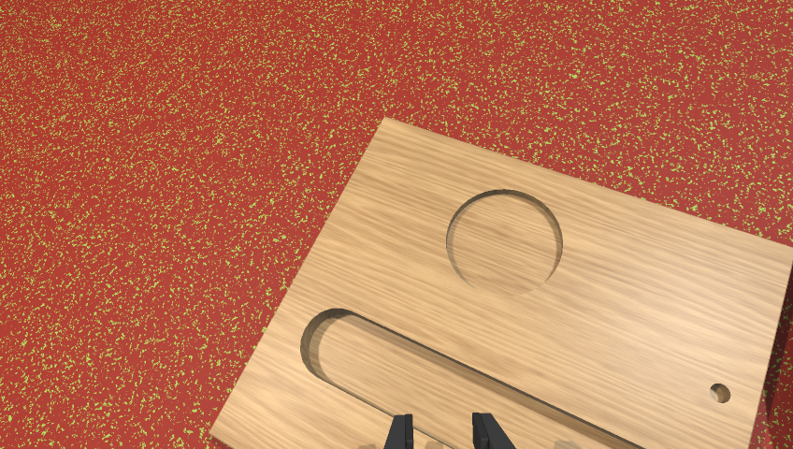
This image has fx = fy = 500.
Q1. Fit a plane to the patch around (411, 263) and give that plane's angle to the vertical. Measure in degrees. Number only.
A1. 90

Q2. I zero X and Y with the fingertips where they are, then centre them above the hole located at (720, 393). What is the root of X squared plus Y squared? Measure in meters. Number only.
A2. 0.10

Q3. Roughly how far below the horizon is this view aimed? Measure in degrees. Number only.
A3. 65

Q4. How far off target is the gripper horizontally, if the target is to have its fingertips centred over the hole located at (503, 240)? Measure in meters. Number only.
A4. 0.08

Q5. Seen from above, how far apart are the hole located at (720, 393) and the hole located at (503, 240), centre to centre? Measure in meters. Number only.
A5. 0.10

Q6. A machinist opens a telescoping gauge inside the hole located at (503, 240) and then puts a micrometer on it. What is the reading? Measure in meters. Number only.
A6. 0.05

